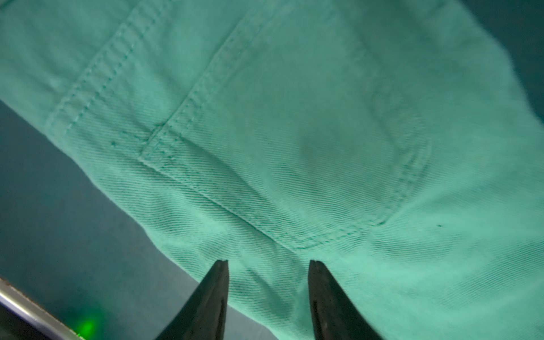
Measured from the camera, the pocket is 12 centimetres away.
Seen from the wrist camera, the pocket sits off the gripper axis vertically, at 5 centimetres up.
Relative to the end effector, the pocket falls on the right.
